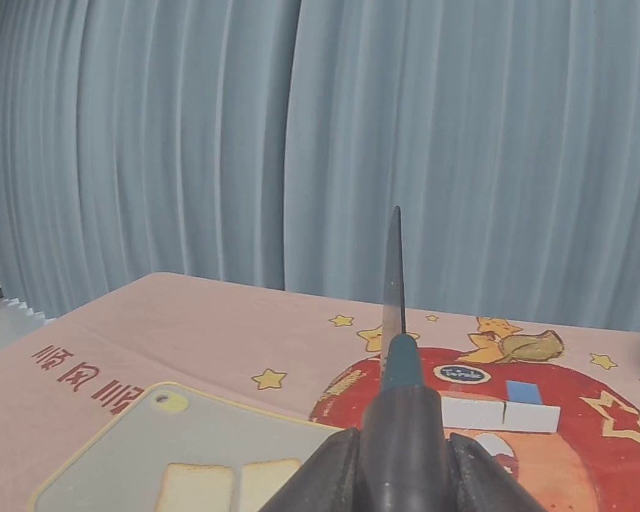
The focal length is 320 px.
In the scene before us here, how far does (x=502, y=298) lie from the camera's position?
0.888 metres

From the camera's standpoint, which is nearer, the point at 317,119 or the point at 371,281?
the point at 317,119

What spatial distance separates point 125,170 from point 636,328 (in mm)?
2128

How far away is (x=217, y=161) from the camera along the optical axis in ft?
3.606

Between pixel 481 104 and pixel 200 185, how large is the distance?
1009mm

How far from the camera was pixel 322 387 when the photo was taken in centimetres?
33.1

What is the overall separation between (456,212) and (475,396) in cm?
71.1

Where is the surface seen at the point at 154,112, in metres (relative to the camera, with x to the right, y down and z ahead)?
(-0.686, -0.569, 1.215)

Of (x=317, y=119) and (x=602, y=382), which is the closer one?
(x=602, y=382)

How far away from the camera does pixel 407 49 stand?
0.855 metres

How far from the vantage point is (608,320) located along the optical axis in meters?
0.787

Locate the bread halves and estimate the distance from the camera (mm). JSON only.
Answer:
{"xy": [211, 503], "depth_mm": 190}

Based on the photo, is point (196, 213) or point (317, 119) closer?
point (317, 119)

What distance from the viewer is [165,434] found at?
26.4cm

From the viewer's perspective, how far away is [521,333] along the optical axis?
40.5 cm

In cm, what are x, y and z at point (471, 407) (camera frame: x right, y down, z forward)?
(13.2, 14.0, 24.9)

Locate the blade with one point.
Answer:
[392, 273]

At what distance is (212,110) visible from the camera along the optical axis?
3.658ft

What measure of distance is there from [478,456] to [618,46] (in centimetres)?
115.9
